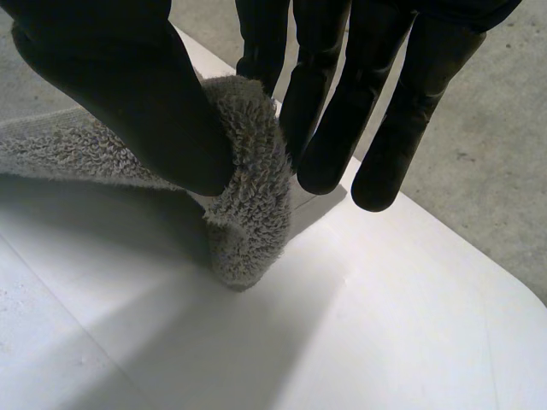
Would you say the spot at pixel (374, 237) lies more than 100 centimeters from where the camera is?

No

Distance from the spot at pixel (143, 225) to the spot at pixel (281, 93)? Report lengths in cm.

50.3 centimeters

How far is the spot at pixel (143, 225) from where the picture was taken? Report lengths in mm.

221 millimeters

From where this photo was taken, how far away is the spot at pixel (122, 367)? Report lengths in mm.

151 millimeters

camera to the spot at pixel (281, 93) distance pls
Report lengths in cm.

65.7 centimeters

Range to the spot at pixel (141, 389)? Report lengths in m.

0.148 meters

